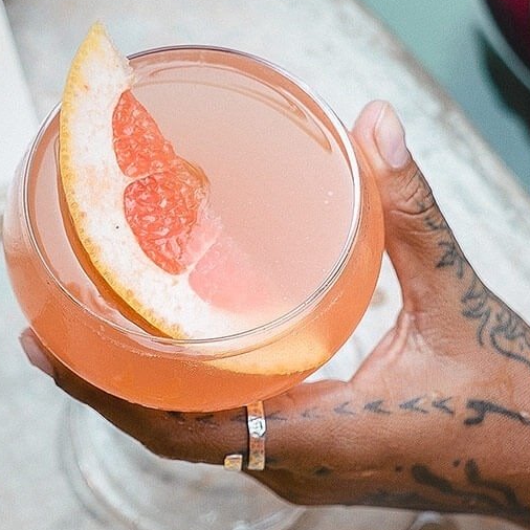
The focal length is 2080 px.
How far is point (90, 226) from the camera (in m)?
0.462
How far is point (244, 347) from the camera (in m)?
0.464
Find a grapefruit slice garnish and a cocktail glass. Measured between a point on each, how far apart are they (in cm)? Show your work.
Grapefruit slice garnish: pixel (149, 208), depth ~ 47.2 cm
Cocktail glass: pixel (275, 239), depth ~ 49.3 cm
Difference in the image plane ~ 3.1 cm
Depth difference = 49.3 - 47.2 = 2.1 cm
Straight-line distance = sqrt(difference in the image plane**2 + depth difference**2) = sqrt(3.1**2 + 2.1**2) = 3.7 cm
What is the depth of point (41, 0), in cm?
64.3
